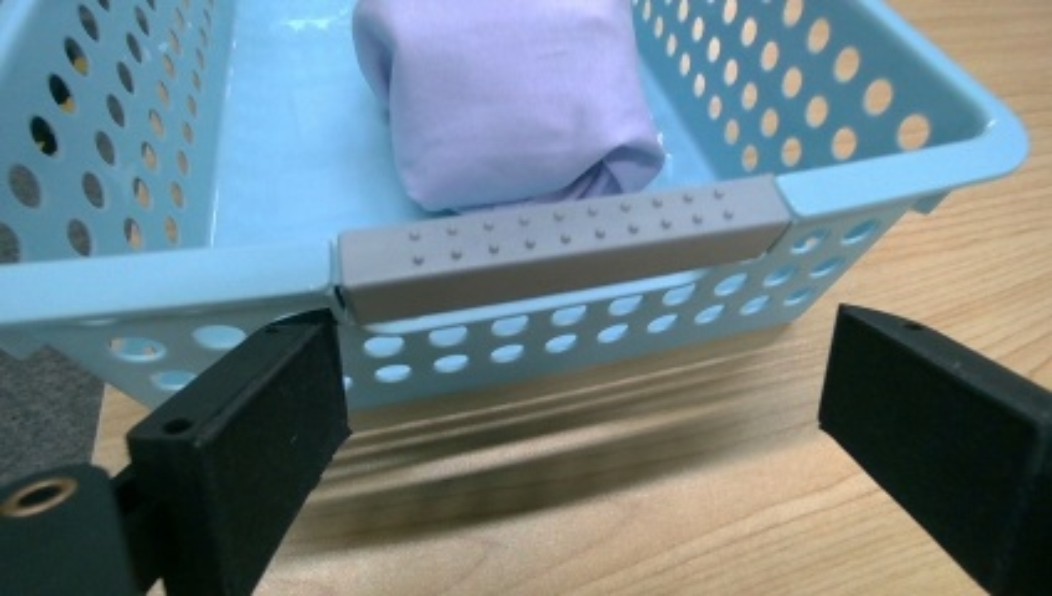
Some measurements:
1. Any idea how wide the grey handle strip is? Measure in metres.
0.015 m
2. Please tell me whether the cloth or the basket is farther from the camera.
the basket
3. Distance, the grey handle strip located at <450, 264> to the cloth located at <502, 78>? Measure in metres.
0.090 m
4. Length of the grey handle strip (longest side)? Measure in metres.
0.077 m
